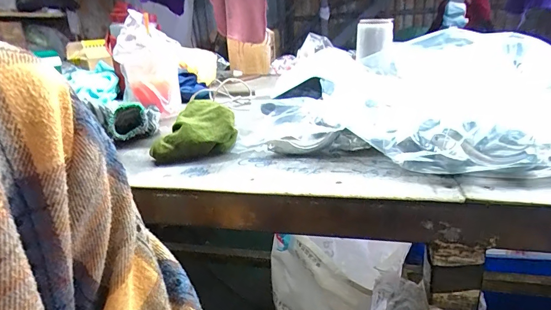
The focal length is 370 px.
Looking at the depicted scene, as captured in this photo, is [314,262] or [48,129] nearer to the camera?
[48,129]

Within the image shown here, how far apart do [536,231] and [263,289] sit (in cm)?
120.2

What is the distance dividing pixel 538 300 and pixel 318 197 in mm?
958

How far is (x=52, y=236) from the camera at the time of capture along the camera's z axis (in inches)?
7.71

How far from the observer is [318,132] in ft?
1.680

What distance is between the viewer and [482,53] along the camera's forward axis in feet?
1.630

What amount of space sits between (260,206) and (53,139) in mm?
251

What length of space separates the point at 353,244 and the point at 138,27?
75.2cm

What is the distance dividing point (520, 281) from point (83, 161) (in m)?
1.167

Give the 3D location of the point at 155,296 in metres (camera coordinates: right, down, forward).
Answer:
(-0.091, 0.108, 0.280)

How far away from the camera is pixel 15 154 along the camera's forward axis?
18.6cm

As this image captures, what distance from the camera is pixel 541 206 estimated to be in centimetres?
34.2

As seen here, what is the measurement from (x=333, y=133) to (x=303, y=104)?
7.4 cm

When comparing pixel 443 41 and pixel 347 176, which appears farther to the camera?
pixel 443 41

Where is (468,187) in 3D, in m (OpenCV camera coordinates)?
(0.202, 0.034, 0.385)

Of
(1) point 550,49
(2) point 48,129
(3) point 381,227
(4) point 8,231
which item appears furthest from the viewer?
(1) point 550,49

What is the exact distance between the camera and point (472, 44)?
1.570 ft

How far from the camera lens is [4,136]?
18.1 cm

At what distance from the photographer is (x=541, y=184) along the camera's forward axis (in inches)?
14.73

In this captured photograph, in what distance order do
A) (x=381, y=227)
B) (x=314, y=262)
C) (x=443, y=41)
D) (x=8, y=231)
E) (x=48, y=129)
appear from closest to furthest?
(x=8, y=231), (x=48, y=129), (x=381, y=227), (x=443, y=41), (x=314, y=262)

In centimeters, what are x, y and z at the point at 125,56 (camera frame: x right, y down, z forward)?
(-31.3, -20.5, 76.4)

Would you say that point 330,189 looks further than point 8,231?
Yes

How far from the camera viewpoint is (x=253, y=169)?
0.475m
